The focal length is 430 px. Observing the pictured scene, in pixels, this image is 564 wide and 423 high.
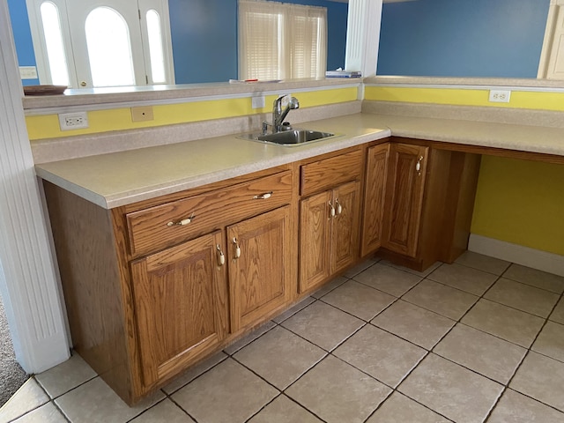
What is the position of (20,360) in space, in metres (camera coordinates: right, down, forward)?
(-1.11, 0.63, 1.81)

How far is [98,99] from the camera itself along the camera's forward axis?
5.78 feet

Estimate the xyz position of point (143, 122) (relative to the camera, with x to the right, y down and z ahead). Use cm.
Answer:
(-63, -40, 195)

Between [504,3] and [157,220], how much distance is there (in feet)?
21.2

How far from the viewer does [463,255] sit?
288 cm

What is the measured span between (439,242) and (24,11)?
12.8 feet

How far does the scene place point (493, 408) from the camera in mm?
1621

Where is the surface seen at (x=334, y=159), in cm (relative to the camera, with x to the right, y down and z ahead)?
(26, -26, 213)

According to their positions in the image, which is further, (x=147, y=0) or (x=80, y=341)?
(x=147, y=0)

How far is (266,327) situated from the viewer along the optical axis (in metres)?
2.11

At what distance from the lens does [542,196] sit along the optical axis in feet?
8.44

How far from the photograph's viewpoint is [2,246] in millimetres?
1596

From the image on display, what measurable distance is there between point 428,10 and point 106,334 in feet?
23.0

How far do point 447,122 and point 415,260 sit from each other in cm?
87

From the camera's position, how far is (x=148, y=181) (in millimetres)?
1436

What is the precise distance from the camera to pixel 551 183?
2521 mm

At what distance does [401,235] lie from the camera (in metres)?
2.59

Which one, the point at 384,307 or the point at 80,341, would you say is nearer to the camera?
the point at 80,341

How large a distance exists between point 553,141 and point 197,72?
414cm

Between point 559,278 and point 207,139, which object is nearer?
point 207,139

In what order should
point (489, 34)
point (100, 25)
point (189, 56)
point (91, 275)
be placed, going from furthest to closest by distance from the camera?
point (489, 34) > point (189, 56) > point (100, 25) > point (91, 275)

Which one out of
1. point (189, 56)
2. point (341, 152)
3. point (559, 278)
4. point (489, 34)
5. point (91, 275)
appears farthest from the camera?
point (489, 34)

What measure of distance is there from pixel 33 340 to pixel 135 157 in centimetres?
85
